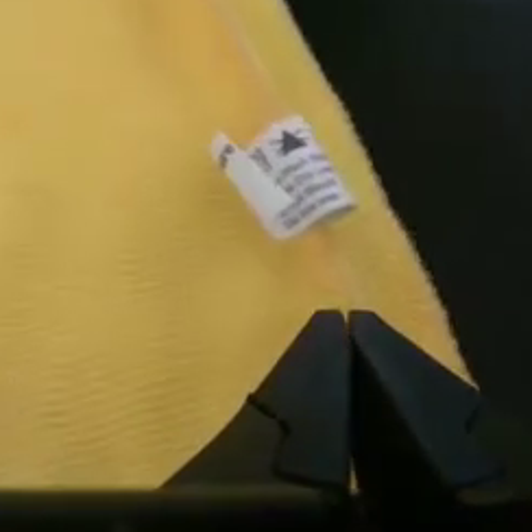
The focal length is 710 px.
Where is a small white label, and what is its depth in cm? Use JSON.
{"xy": [282, 179], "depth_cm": 13.4}
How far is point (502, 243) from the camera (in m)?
0.150
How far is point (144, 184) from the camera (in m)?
0.148
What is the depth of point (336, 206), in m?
0.131
